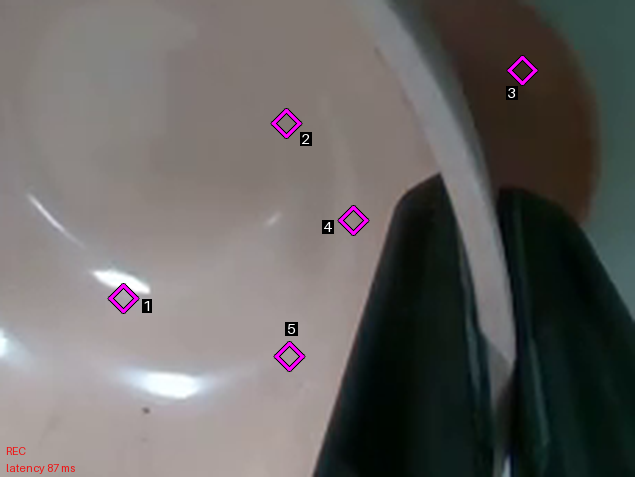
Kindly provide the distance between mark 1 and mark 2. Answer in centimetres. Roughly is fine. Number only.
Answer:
5
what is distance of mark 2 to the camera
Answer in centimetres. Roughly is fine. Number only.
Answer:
15
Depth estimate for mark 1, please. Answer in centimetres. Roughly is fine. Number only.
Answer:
18
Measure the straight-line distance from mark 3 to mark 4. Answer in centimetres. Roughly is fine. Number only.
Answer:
14
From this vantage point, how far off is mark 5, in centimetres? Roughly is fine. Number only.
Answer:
16
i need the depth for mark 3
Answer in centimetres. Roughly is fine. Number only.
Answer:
27
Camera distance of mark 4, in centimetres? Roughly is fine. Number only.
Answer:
15
